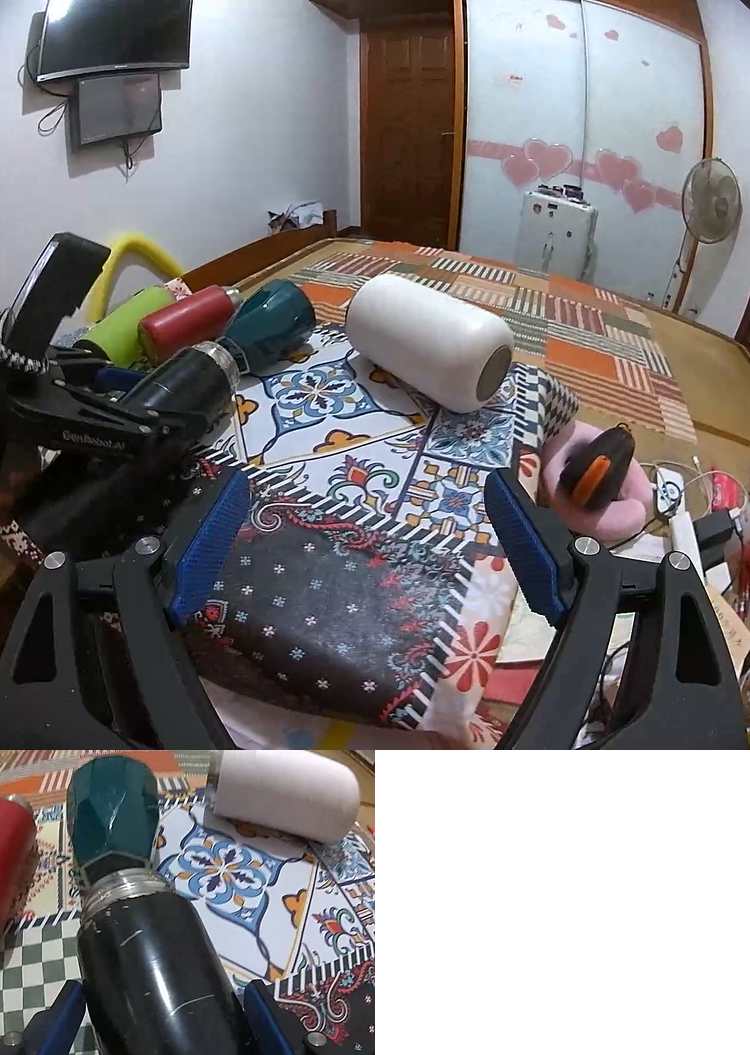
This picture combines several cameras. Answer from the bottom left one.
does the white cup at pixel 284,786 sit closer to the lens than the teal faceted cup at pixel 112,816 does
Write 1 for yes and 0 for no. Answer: 0
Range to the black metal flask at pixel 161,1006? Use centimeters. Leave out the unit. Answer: 8.6
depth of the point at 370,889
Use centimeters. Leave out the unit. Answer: 22.2
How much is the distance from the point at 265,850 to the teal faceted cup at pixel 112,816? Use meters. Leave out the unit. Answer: 0.140
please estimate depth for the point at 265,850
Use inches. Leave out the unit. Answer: 9.2
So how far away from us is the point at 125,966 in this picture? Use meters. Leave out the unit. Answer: 0.095
